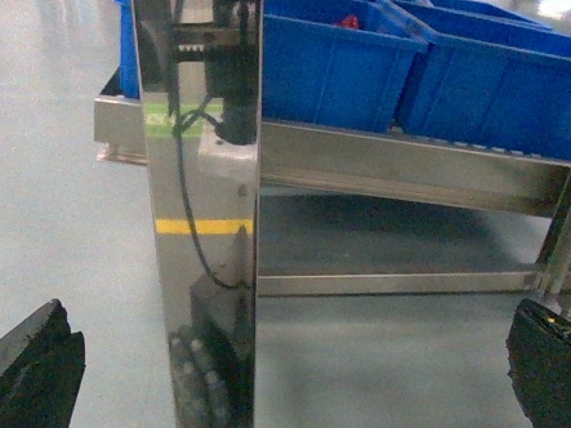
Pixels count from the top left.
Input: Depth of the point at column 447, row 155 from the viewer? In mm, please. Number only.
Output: 874
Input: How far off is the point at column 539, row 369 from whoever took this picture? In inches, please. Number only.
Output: 3.8
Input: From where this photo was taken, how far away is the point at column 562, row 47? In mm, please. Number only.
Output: 1171
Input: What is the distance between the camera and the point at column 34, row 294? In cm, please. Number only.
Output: 93.1
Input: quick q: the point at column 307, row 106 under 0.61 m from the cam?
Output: No
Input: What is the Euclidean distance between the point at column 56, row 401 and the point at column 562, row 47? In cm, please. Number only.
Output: 132.1
